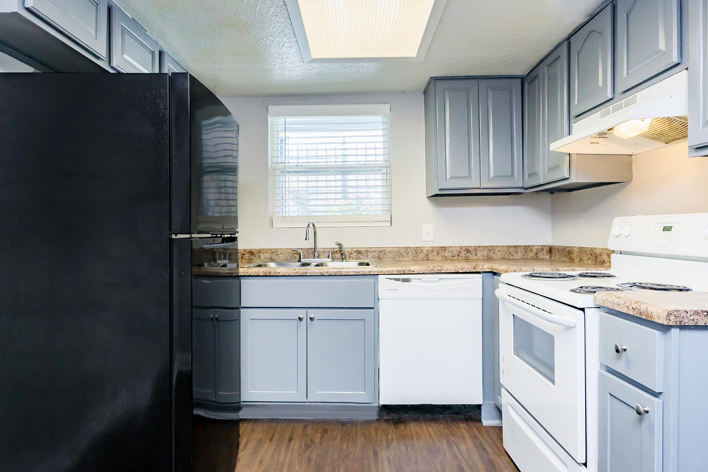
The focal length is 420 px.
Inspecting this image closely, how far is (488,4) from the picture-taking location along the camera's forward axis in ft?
6.06

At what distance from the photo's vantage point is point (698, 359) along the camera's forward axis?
3.25 feet

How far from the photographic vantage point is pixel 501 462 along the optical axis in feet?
6.30

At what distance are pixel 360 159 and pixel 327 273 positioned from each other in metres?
1.06

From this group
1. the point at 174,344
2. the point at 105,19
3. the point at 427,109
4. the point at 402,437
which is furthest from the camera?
the point at 427,109

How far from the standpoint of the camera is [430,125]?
291 cm

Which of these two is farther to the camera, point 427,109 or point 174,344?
point 427,109

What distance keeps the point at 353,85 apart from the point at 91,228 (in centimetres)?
194

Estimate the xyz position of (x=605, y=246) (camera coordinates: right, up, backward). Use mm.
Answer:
(1466, -65, -2323)

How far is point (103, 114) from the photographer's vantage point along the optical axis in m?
1.46

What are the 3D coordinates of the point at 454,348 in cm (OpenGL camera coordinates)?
(59, -66, -236)

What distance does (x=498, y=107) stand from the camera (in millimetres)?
2706

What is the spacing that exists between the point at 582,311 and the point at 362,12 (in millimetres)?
1587

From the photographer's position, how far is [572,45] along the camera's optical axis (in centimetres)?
209

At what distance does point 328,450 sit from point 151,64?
2166mm

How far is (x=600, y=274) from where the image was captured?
73.3 inches

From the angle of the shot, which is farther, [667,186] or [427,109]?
[427,109]

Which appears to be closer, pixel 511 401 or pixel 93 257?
pixel 93 257

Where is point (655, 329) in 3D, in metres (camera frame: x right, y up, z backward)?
(0.79, -0.25, -1.03)

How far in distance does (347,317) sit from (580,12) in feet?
6.32

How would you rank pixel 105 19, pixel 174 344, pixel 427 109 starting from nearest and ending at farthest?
1. pixel 174 344
2. pixel 105 19
3. pixel 427 109

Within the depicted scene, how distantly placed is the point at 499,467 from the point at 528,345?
645mm

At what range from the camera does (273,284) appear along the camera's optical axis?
246 cm
